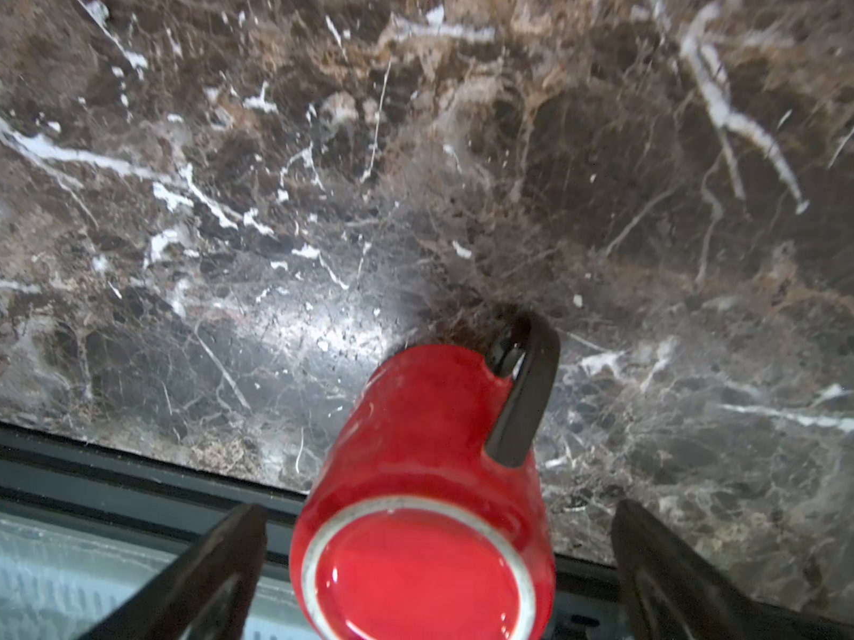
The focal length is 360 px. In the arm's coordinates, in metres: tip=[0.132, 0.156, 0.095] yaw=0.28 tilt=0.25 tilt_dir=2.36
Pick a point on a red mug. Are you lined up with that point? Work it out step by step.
Red mug: pixel (422, 556)
Going straight down, the gripper lands at: (434, 516)
Error right in the picture ≈ -0.004 m
Error up in the picture ≈ -0.013 m
Picture right, in the arm's axes = (cos(yaw), sin(yaw)) = (cos(0.28), sin(0.28)) = (0.961, 0.276)
Picture up, in the arm's axes = (-sin(yaw), cos(yaw)) = (-0.276, 0.961)
Move = error right × picture right + error up × picture up = -0.004 × (0.961, 0.276) + (-0.013) × (-0.276, 0.961) = (0.000, -0.014) m
Goal = tip + move = (0.132, 0.156) + (0.000, -0.014) = (0.132, 0.142) m
Distance to move = √(0.000² + (-0.014)²) = 0.014 m
Lined up (within 0.02 m)? 0.014 < 0.02, so yes
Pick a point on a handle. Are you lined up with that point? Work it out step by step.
Handle: pixel (514, 438)
Going straight down, the gripper lands at: (434, 516)
Error right in the picture ≈ 0.021 m
Error up in the picture ≈ 0.013 m
Picture right, in the arm's axes = (cos(yaw), sin(yaw)) = (cos(0.28), sin(0.28)) = (0.961, 0.276)
Picture up, in the arm's axes = (-sin(yaw), cos(yaw)) = (-0.276, 0.961)
Move = error right × picture right + error up × picture up = 0.021 × (0.961, 0.276) + 0.013 × (-0.276, 0.961) = (0.017, 0.018) m
Goal = tip + move = (0.132, 0.156) + (0.017, 0.018) = (0.149, 0.174) m
Distance to move = √(0.017² + 0.018²) = 0.025 m
Lined up (within 0.02 m)? 0.025 ≥ 0.02, so no
